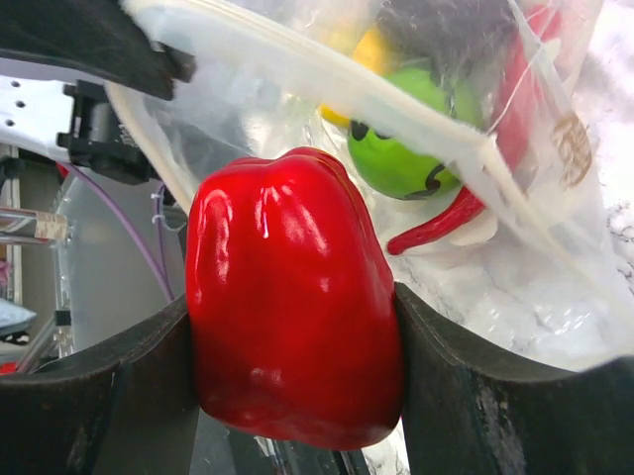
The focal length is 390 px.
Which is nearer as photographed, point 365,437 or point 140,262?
point 365,437

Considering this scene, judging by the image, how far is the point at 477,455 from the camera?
0.224ft

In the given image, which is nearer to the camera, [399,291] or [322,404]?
[322,404]

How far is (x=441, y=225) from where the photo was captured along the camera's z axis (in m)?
0.211

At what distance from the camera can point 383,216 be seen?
11.76 inches

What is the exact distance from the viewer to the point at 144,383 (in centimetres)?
8.2

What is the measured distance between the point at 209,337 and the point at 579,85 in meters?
0.243

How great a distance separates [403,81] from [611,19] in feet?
0.400

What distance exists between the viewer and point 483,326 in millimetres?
242

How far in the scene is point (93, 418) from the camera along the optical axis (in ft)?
0.209

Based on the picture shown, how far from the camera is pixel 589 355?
0.671ft

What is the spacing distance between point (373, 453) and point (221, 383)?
0.217 metres

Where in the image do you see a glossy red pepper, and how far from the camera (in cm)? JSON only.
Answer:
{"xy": [291, 297], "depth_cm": 10.3}

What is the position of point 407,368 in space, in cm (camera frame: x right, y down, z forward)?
(2.6, 3.8, 11.3)

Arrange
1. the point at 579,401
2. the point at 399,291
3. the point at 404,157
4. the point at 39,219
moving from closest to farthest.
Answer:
the point at 579,401 < the point at 399,291 < the point at 404,157 < the point at 39,219

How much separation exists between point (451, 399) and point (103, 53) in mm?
116

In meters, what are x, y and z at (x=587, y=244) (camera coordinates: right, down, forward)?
(0.147, 0.003, 0.211)

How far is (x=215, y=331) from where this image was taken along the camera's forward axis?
0.108m
